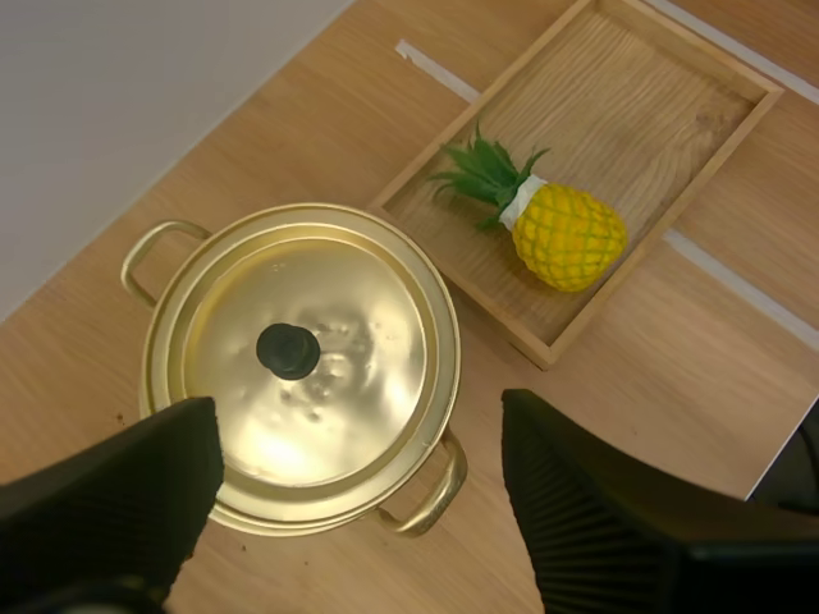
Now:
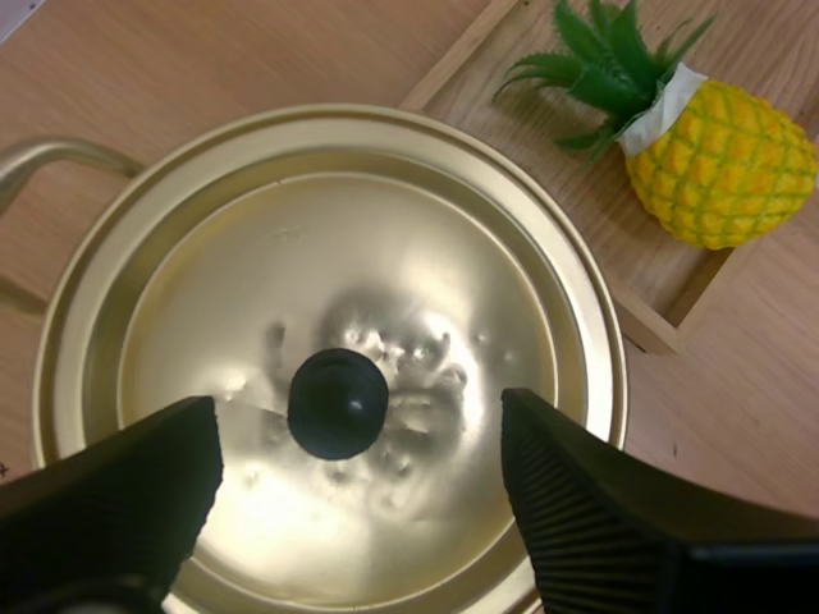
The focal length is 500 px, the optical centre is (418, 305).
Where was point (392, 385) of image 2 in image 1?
[324, 348]
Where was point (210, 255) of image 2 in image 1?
[238, 280]
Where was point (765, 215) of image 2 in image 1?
[585, 264]
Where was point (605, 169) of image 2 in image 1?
[510, 242]
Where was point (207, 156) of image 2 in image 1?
[241, 230]
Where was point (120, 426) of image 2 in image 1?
[182, 367]
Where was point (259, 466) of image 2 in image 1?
[246, 390]
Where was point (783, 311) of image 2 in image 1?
[657, 345]
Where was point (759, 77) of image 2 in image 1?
[628, 180]
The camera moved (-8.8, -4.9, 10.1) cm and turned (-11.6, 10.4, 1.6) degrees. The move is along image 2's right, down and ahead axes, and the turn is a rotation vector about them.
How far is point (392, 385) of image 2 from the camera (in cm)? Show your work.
Match in image 1: (324, 348)
Lens distortion: small
With the camera's turn undone = (324, 348) rotated by (11.6, -10.4, -1.6) degrees = (225, 250)
Shift in x = 225 - 392 = -167 px
Pixels from centre = 225 - 418 = -193 px
Depth = (focal length × move right - pixels from centre × move ahead) / shift = (500 × (-8.8) - (-193) × 10.1) / (-167) = (-4400 - (-1949.3)) / (-167) = -2450.7 / (-167) = 14.7 cm
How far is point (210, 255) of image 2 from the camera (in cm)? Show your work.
Match in image 1: (238, 280)
Lens distortion: small
With the camera's turn undone = (238, 280) rotated by (11.6, -10.4, -1.6) degrees = (116, 176)
Shift in x = 116 - 210 = -94 px
Pixels from centre = 116 - 418 = -302 px
Depth = (focal length × move right - pixels from centre × move ahead) / shift = (500 × (-8.8) - (-302) × 10.1) / (-94) = (-4400 - (-3050.2)) / (-94) = -1349.8 / (-94) = 14.4 cm
